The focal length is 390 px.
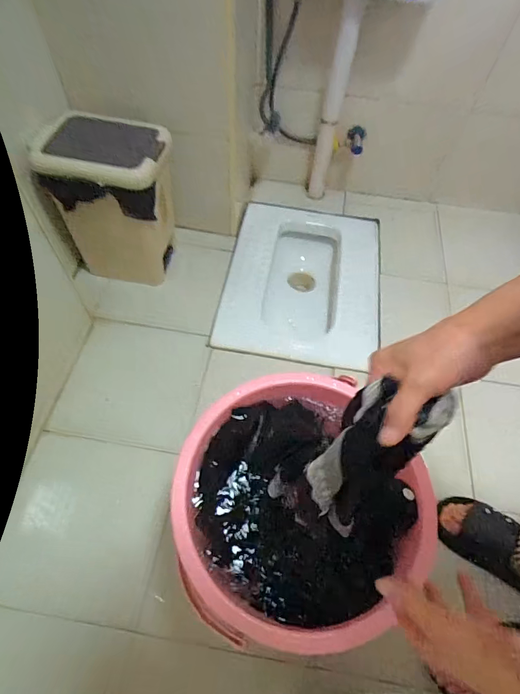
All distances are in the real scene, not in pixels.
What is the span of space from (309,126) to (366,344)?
2.350 ft

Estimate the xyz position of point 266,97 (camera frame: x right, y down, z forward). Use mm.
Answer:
(20, -704, 1100)

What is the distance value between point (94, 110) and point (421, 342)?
1.14m

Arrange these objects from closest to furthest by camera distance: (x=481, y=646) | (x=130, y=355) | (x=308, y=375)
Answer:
1. (x=481, y=646)
2. (x=308, y=375)
3. (x=130, y=355)

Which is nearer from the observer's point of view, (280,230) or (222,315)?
(222,315)

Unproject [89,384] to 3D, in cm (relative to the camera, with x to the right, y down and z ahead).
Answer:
(-37.9, 8.4, 86.7)

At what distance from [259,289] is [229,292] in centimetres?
10.2

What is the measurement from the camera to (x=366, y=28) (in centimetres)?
90.2

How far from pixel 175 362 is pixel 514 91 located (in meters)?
1.06

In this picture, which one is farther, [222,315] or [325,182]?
[325,182]

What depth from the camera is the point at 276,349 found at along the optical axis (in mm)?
1003

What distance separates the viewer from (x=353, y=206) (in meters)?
1.26

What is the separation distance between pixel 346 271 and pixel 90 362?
0.85 meters

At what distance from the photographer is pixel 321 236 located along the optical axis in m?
1.26

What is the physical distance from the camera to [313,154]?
1.24 meters

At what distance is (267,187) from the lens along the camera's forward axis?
1.30 m

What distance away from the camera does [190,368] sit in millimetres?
929

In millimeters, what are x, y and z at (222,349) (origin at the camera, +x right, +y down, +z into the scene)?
(-93, 7, 967)

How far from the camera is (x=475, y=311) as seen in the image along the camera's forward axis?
0.28 metres

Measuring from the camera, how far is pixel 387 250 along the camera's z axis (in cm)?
130.9

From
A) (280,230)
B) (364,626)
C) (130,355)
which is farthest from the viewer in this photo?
(280,230)

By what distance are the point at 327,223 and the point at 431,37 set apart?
0.51 m
